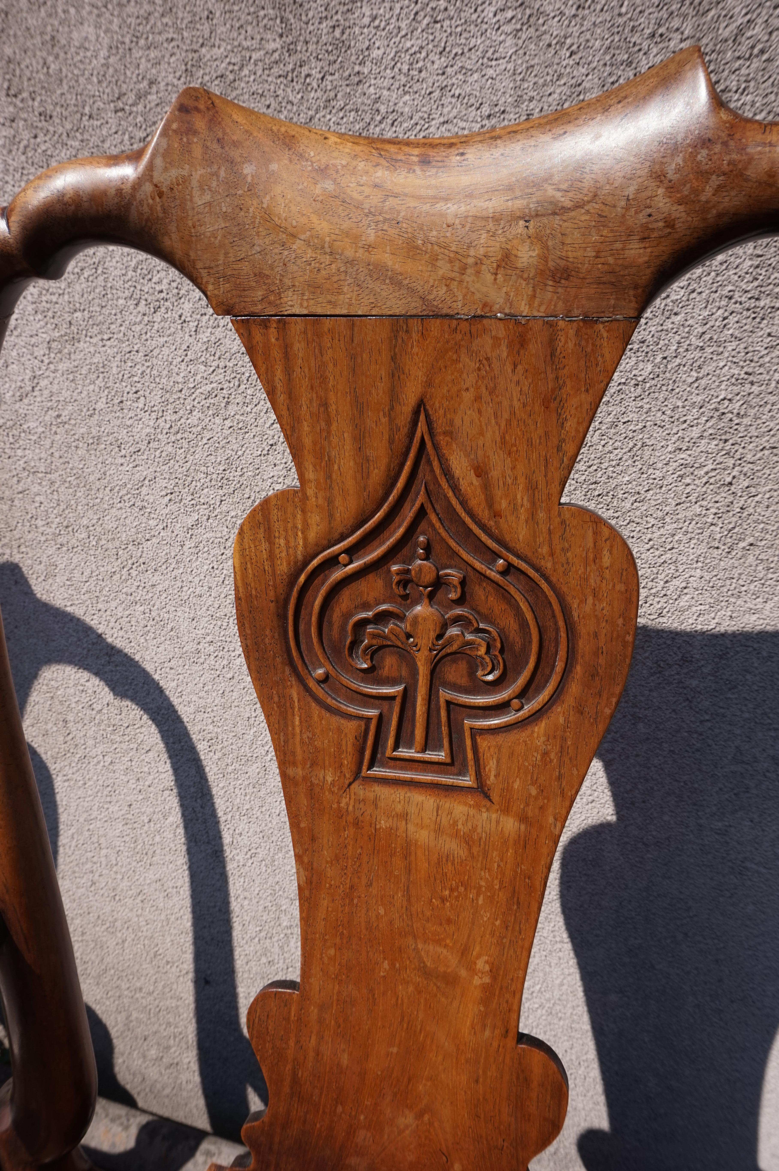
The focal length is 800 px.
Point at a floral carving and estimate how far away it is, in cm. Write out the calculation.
Position in the image: (426, 632)
Edges: (402, 567), (426, 745)
Span in pixels = sqrt((426 - 402)^2 + (745 - 567)^2) = 180 px
Physical span: about 7.4 cm
Depth = focal length * physical span / span in pixels = 800 * 7.4 / 180 = 32.9 cm
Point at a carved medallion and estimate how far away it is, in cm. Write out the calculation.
Position in the image: (426, 632)
Edges: (422, 411), (454, 783)
Span in pixels = sqrt((454 - 422)^2 + (783 - 411)^2) = 373 px
Physical span: about 15.6 cm
Depth = focal length * physical span / span in pixels = 800 * 15.6 / 373 = 33.5 cm
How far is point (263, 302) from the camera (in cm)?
30.3
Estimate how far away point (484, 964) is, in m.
0.355
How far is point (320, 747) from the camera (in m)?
0.354
